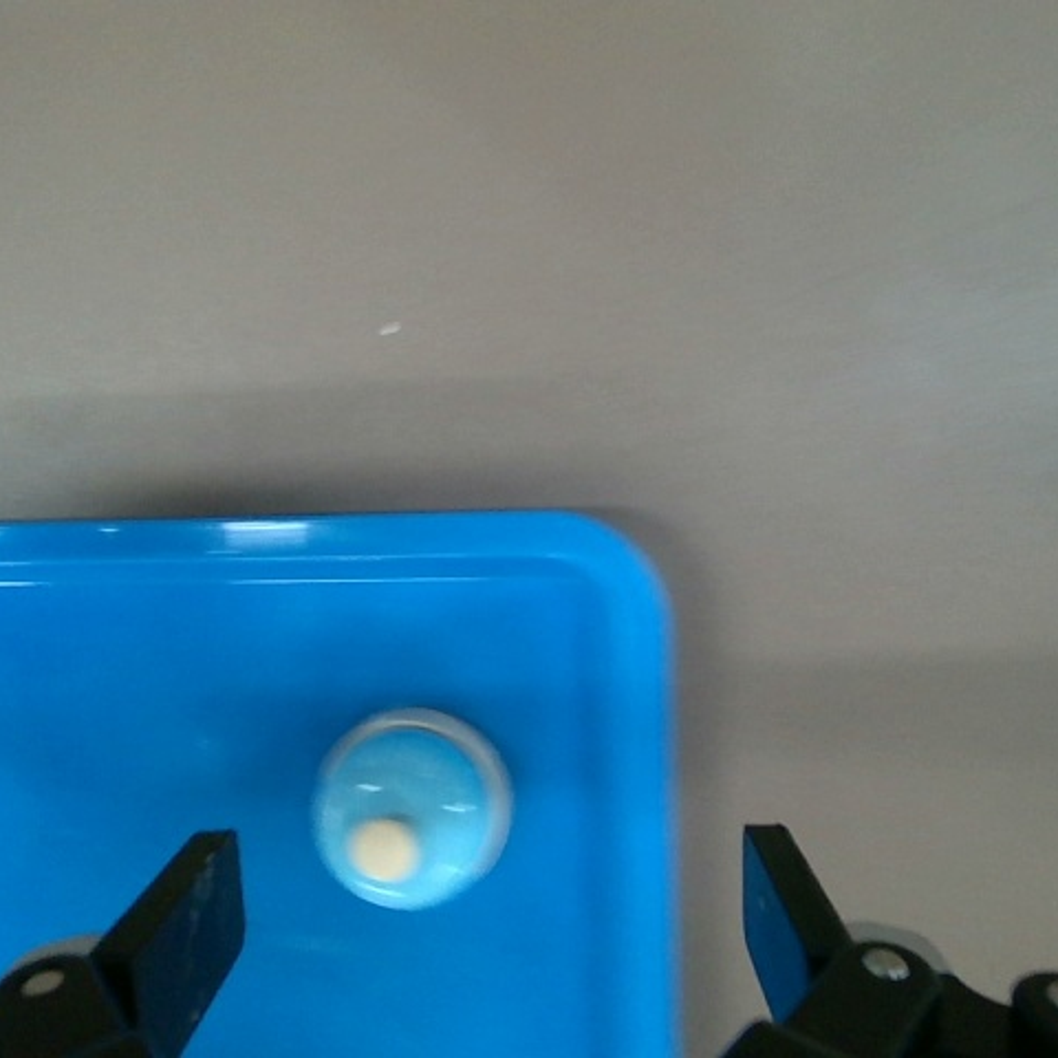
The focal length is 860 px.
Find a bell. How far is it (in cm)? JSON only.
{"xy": [413, 810], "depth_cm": 26.7}
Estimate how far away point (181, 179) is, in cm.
29.3
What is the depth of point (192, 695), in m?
0.309
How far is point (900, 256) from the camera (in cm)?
26.8
